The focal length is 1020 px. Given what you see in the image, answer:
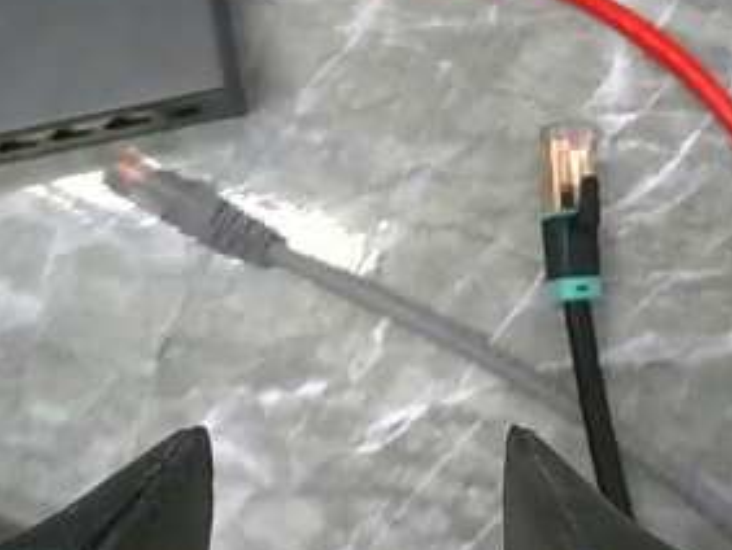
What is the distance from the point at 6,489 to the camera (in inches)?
10.48

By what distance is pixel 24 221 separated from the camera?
0.896 ft

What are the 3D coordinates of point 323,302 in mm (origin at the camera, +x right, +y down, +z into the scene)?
(-11, 7, 263)

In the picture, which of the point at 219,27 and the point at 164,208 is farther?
the point at 164,208

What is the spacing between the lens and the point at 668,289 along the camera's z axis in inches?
10.06

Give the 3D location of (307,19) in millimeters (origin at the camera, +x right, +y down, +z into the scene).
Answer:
(-15, -66, 271)

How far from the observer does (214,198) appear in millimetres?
269

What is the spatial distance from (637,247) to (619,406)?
4.0 centimetres

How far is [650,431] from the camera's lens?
0.252 m

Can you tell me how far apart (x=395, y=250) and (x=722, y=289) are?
8.3 cm

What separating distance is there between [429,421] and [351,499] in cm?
2.8

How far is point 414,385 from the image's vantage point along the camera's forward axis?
10.19 inches

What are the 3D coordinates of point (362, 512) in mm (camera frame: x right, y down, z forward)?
(-1, 60, 257)

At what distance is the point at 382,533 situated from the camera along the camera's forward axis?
0.256 m

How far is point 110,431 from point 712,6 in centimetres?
18.9

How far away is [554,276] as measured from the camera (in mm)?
248

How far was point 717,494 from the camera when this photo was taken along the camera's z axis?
0.817 feet

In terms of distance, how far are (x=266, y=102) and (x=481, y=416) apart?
0.099 meters

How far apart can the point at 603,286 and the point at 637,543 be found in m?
0.163
